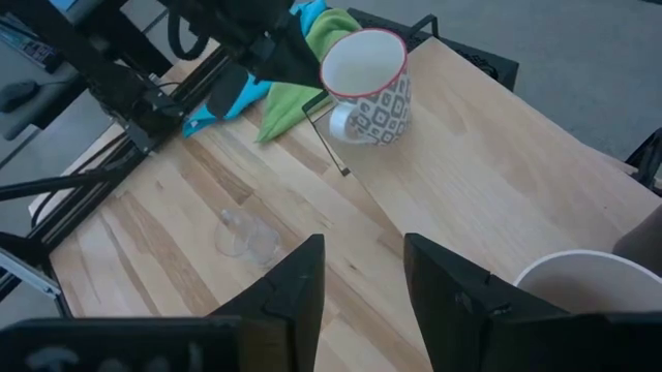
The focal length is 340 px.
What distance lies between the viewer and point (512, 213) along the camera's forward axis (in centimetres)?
32.4

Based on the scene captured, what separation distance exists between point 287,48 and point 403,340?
0.383m

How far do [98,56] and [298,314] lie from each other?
0.696 m

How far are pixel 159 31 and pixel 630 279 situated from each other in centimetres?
336.2

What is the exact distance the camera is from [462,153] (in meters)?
0.364

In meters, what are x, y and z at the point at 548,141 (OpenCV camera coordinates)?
(0.221, -0.049, 0.340)

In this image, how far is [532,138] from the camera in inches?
13.62

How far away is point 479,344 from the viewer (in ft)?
0.205

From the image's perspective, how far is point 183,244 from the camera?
0.616m

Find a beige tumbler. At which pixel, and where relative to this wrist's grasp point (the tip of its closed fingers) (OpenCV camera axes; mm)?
(591,279), offset (142, 35, 87)

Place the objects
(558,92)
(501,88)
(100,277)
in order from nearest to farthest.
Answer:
(501,88)
(100,277)
(558,92)

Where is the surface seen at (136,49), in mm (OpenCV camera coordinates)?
(-558, -397, 948)

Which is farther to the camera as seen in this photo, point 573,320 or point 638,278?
point 638,278

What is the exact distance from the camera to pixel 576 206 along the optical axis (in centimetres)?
30.9

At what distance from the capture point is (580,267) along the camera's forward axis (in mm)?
192

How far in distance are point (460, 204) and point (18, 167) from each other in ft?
10.877

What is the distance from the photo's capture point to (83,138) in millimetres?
2399

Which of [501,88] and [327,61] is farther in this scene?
[501,88]
